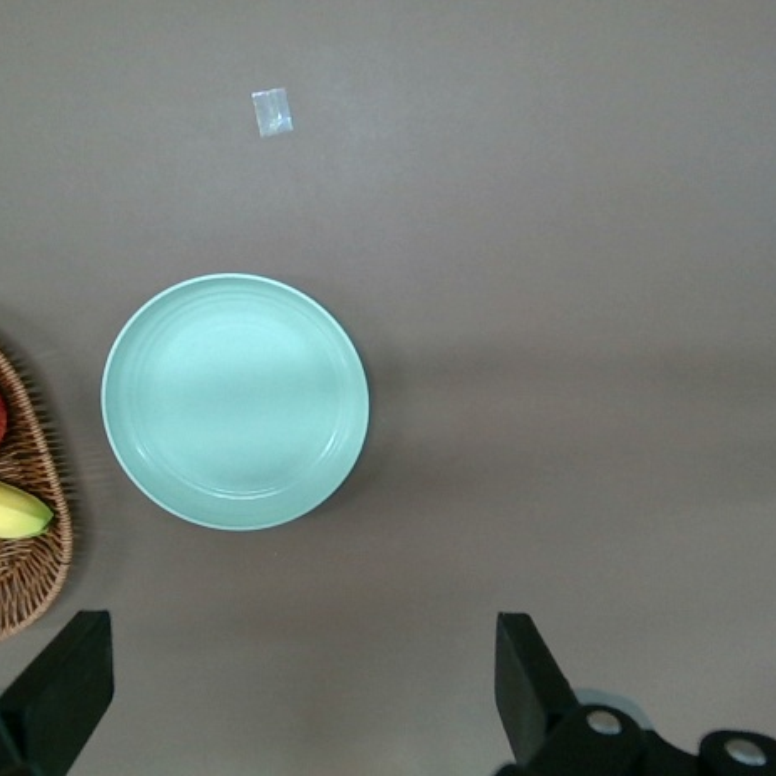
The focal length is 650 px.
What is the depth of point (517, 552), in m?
0.541
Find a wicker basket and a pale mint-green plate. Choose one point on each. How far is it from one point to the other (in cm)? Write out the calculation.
Wicker basket: pixel (9, 582), depth ≈ 52.0 cm
Pale mint-green plate: pixel (235, 398), depth ≈ 50.4 cm
Offset in the image plane ≈ 23.9 cm
Depth offset = 52.0 - 50.4 = 1.6 cm
Straight-line distance = √(offset in the image plane² + depth offset²) = √(23.9² + 1.6²) = 24.0 cm
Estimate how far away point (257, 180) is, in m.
0.473
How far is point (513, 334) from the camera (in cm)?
50.1
